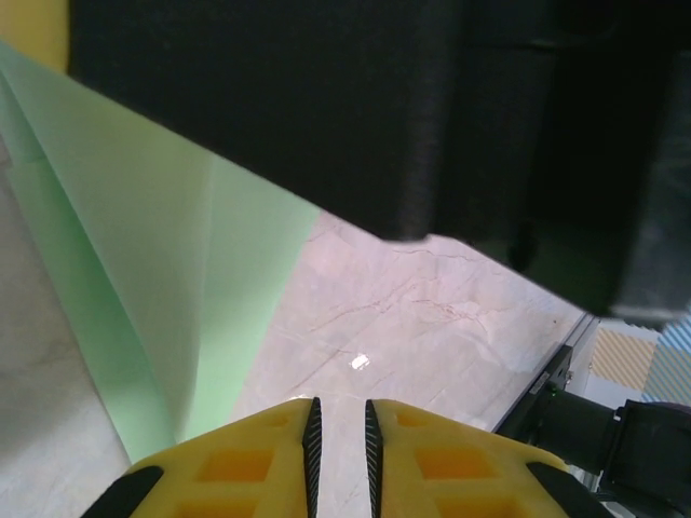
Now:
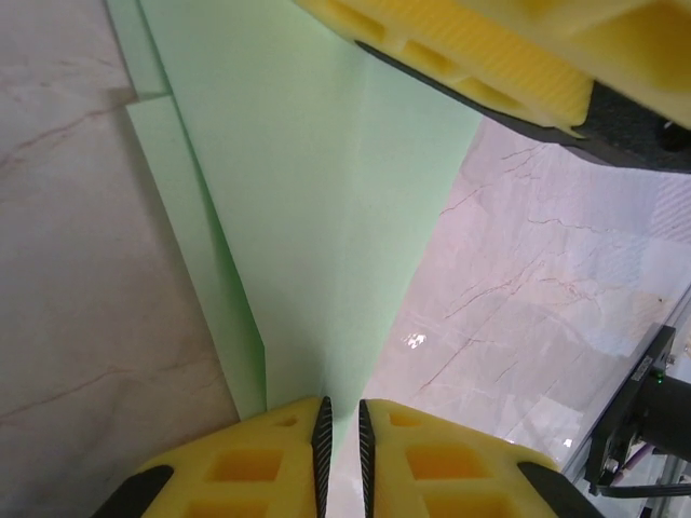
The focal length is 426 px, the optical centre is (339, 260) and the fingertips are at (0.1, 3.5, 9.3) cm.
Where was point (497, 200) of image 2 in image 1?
[357, 234]
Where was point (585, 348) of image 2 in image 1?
[472, 361]
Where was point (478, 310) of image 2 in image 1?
[346, 325]
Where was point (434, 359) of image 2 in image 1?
[301, 367]
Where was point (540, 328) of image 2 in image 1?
[417, 343]
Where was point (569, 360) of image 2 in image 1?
[455, 373]
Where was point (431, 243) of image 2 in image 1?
[290, 268]
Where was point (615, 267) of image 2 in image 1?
[498, 291]
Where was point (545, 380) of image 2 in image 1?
[429, 389]
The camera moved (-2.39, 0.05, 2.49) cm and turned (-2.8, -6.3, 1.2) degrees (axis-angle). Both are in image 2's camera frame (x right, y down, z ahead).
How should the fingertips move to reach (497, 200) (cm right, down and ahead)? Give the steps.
Match in image 1: (357, 234)
Lens distortion: small
With the camera's turn undone = (357, 234) rotated by (2.8, 6.3, -1.2) degrees = (404, 212)
Parallax in x = 404 - 497 = -93 px
Pixels from centre = 404 - 339 = 65 px
Depth = (focal length * move right - pixels from centre * move ahead) / parallax = (426 * (-2.39) - 65 * 2.49) / (-93) = (-1018.14 - 161.85) / (-93) = -1179.99 / (-93) = 12.7 cm
Right of the camera = (x - centre x) * depth / focal length = (497 - 339) * 12.7 / 426 = 4.7 cm
Down from the camera = (y - centre y) * depth / focal length = (200 - 260) * 12.7 / 426 = -1.8 cm
Offset = (right, down, depth) - fingertips = (4.7, -1.8, 12.7) - (0.1, 3.5, 9.3) = (4.6, -5.3, 3.4) cm
Between the fingers? no
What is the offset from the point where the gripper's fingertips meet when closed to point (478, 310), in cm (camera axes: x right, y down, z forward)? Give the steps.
Match in image 1: (346, 325)
Lens distortion: small
With the camera's turn undone = (346, 325) rotated by (2.8, 6.3, -1.2) degrees = (394, 304)
Parallax in x = 394 - 478 = -84 px
Pixels from centre = 394 - 339 = 55 px
Depth = (focal length * move right - pixels from centre * move ahead) / parallax = (426 * (-2.39) - 55 * 2.49) / (-84) = (-1018.14 - 136.95) / (-84) = -1155.09 / (-84) = 13.8 cm
Right of the camera = (x - centre x) * depth / focal length = (478 - 339) * 13.8 / 426 = 4.5 cm
Down from the camera = (y - centre y) * depth / focal length = (310 - 260) * 13.8 / 426 = 1.6 cm
Offset = (right, down, depth) - fingertips = (4.5, 1.6, 13.8) - (0.1, 3.5, 9.3) = (4.4, -1.9, 4.5) cm
Between the fingers? no
